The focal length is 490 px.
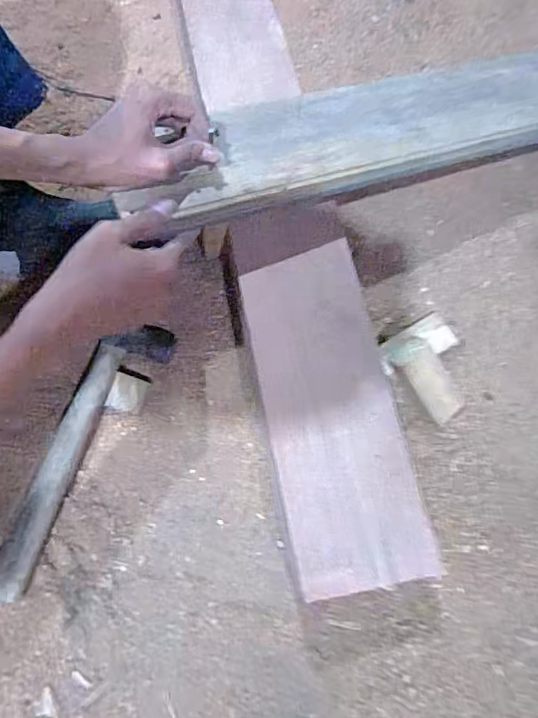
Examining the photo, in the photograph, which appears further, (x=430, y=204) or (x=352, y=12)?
(x=352, y=12)

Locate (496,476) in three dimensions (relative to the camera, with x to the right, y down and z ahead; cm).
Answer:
(21.2, 10.5, 49.6)

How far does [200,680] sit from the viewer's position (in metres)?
0.448

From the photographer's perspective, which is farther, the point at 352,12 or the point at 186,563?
the point at 352,12

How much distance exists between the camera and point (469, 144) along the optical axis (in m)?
0.496

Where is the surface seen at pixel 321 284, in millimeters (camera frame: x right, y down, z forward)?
(50, -75, 476)

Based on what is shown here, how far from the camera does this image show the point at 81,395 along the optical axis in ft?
1.525

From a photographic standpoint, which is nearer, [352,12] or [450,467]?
[450,467]

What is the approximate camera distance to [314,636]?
46.4 centimetres

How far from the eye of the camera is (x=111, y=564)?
459 millimetres

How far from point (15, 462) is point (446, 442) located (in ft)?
1.356

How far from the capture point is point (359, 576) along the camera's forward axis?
0.412 meters

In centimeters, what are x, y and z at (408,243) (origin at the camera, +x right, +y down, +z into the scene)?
(15.9, -13.6, 55.8)

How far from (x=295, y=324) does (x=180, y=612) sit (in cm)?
27.4

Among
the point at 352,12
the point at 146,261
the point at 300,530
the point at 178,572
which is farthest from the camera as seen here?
the point at 352,12

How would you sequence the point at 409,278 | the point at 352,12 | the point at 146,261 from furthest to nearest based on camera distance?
the point at 352,12
the point at 409,278
the point at 146,261

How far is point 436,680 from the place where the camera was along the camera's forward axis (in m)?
0.458

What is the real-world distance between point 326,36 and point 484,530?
62.9cm

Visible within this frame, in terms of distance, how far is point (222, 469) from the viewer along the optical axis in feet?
1.596

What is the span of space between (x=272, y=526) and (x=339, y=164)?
349mm

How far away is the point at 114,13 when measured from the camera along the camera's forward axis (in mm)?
608

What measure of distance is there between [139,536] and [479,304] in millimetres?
417

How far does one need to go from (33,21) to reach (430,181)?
1.841ft
